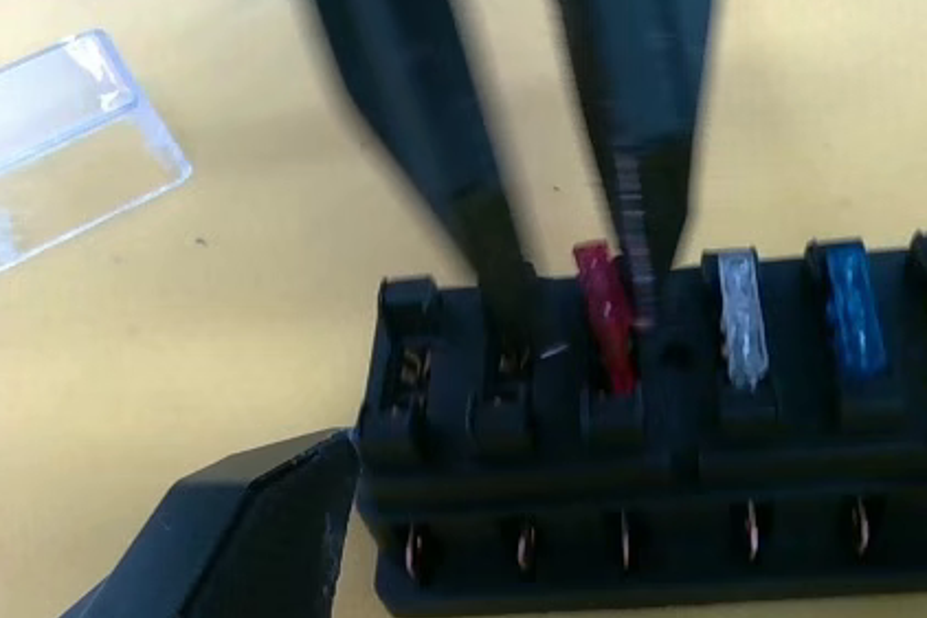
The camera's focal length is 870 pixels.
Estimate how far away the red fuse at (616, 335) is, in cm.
11.4
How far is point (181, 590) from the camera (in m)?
0.06
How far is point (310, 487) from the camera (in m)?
0.08
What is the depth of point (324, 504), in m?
0.09
